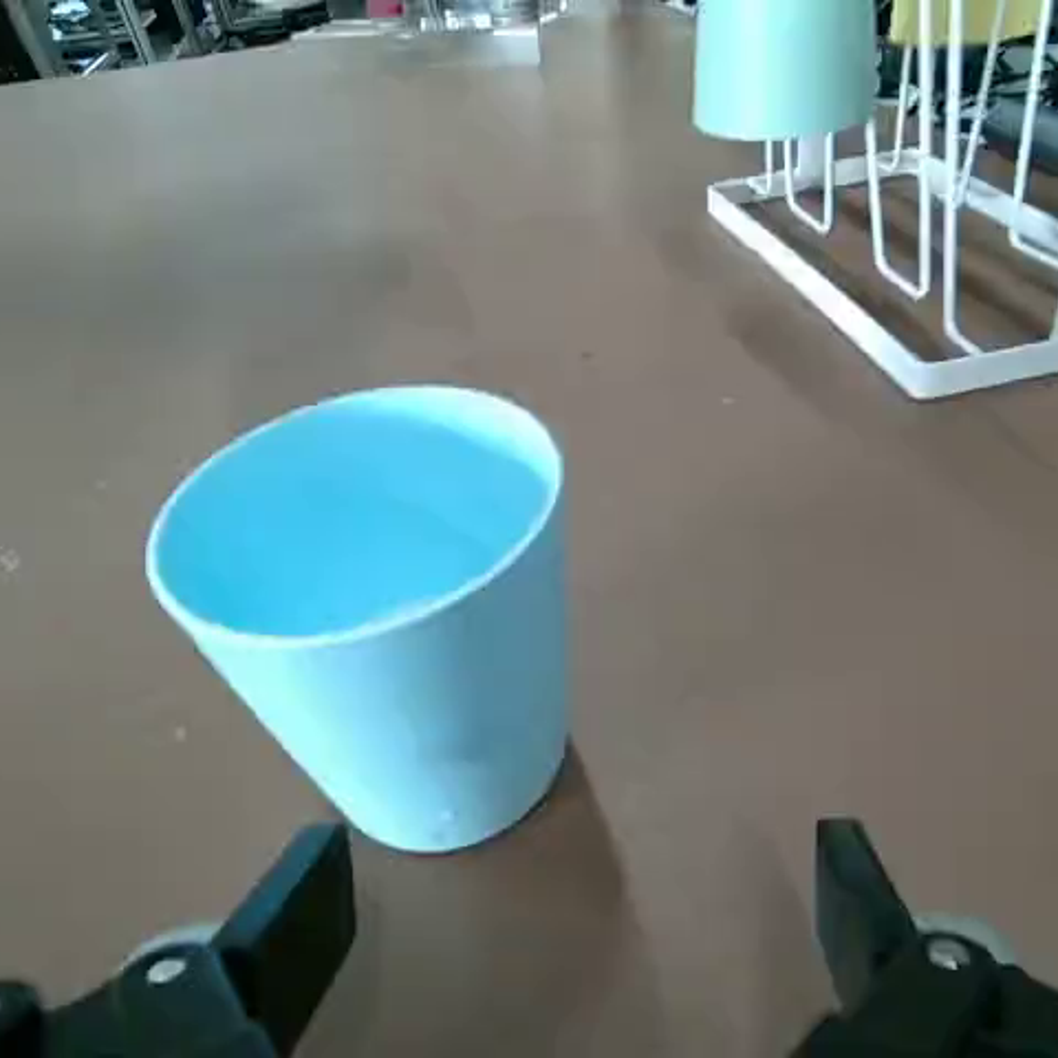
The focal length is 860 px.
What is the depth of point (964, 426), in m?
0.305
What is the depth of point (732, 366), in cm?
35.0
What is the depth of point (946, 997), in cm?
9.0
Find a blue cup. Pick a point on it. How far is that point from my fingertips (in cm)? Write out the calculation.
Where the fingertips would meet: pixel (590, 831), depth ≈ 15.6 cm
Blue cup: pixel (358, 560), depth ≈ 19.9 cm
Ahead = object depth − fingertip depth = 19.9 − 15.6 = 4.3 cm
Right of the fingertips ≈ -5.7 cm
Down from the fingertips ≈ -4.8 cm
Total distance = √(ahead² + right² + down²) = √(4.3² + (-5.7)² + (-4.8)²) = 8.6 cm
